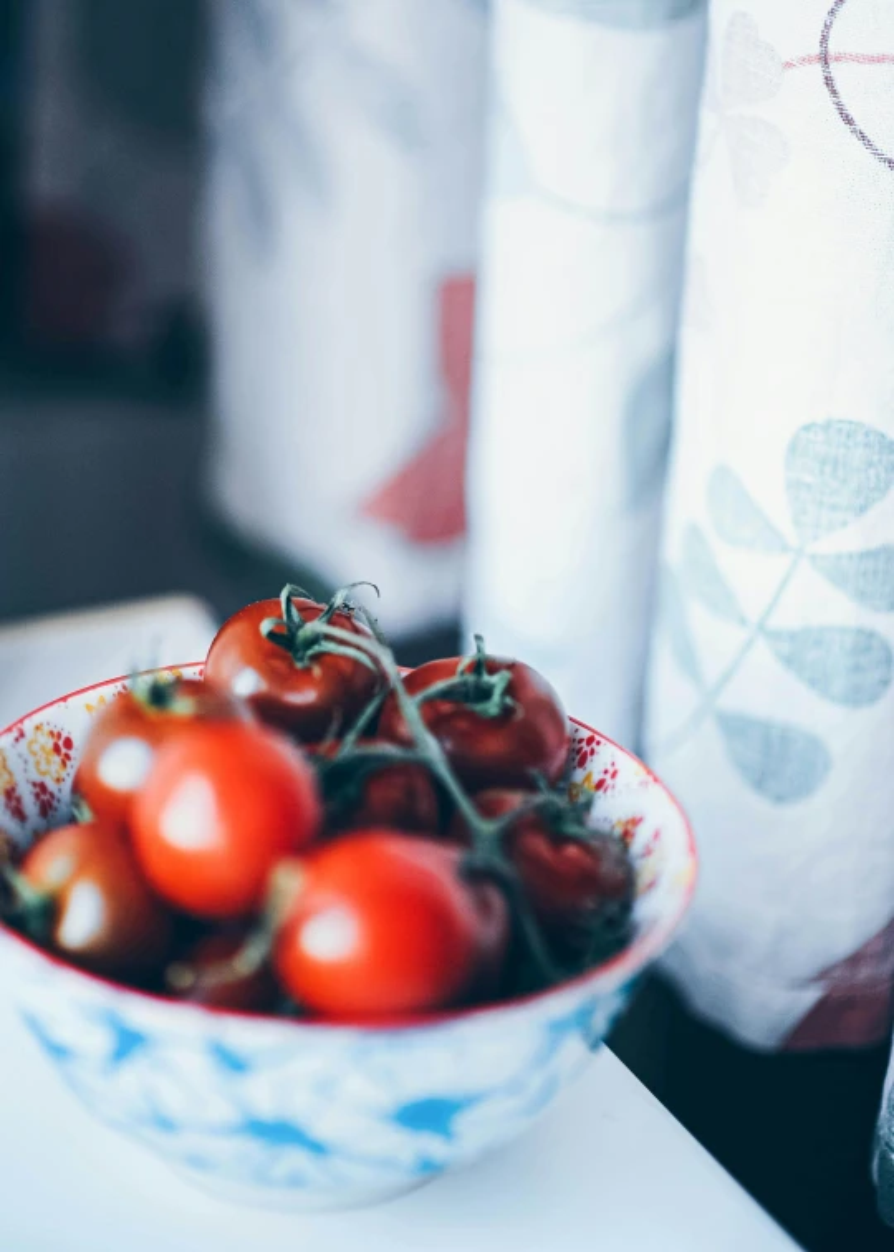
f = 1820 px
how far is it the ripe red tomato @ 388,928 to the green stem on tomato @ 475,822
0.035 m
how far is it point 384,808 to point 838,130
0.259 m
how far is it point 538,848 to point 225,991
0.072 m
